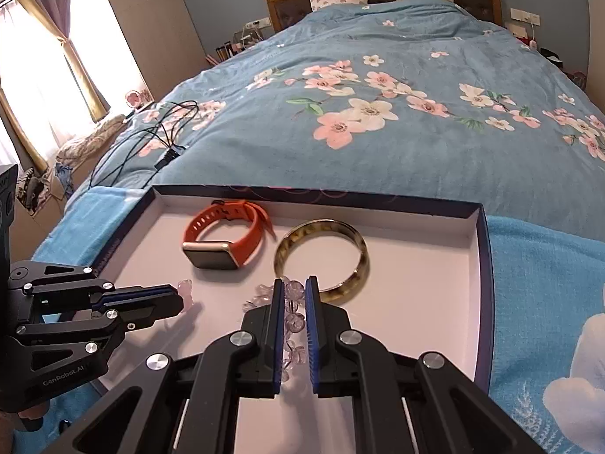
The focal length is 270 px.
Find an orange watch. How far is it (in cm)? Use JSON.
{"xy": [217, 254], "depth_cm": 18.0}
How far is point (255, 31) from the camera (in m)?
1.966
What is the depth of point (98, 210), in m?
0.332
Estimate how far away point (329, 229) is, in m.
0.190
